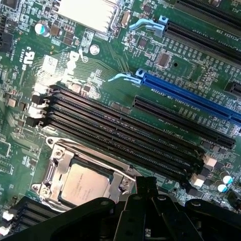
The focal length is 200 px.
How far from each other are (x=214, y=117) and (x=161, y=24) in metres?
0.084

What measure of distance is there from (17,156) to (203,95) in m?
0.183

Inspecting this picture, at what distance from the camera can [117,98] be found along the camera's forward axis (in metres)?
0.169

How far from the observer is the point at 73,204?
0.194 meters

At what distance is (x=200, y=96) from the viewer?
153mm

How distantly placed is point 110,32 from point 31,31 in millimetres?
66

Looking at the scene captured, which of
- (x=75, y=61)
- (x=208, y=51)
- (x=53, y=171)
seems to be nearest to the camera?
(x=208, y=51)

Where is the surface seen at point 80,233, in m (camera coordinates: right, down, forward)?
(-0.017, 0.050, 0.087)

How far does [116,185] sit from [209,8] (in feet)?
0.524

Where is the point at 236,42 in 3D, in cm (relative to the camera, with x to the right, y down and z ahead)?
(8.8, -5.9, 14.5)

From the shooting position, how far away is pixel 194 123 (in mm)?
160

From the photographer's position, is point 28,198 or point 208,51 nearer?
point 208,51

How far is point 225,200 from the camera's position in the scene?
0.177m

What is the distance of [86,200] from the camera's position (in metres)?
0.189

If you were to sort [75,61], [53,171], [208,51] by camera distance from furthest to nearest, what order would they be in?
[53,171]
[75,61]
[208,51]

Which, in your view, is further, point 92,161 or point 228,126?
point 92,161

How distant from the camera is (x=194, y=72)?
6.09 inches

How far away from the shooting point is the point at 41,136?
189 mm

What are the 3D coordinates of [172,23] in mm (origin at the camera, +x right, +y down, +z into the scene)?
(37, -69, 139)

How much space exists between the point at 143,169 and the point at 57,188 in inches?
3.38

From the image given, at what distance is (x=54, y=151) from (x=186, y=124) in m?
0.119

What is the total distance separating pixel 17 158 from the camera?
0.199 m

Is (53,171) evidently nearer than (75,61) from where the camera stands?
No
